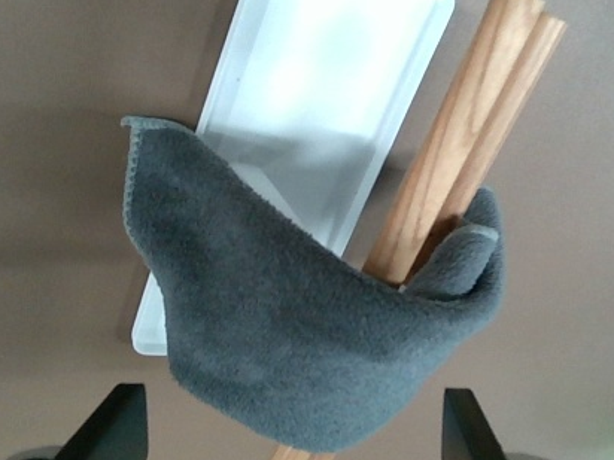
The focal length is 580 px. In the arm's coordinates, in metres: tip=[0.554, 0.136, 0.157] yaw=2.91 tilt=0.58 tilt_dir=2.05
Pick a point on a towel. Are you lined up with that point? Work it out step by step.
Towel: pixel (303, 347)
Spot straight below the gripper: (250, 329)
Error right in the picture ≈ 0.013 m
Error up in the picture ≈ 0.001 m
Picture right, in the arm's axes = (cos(yaw), sin(yaw)) = (cos(2.91), sin(2.91)) = (-0.973, 0.230)
Picture up, in the arm's axes = (-sin(yaw), cos(yaw)) = (-0.230, -0.973)
Move = error right × picture right + error up × picture up = 0.013 × (-0.973, 0.230) + 0.001 × (-0.230, -0.973) = (-0.013, 0.002) m
Target = tip + move = (0.554, 0.136) + (-0.013, 0.002) = (0.541, 0.138) m
Distance to move = √((-0.013)² + 0.002²) = 0.013 m
Lined up (within 0.02 m)? 0.013 < 0.02, so yes
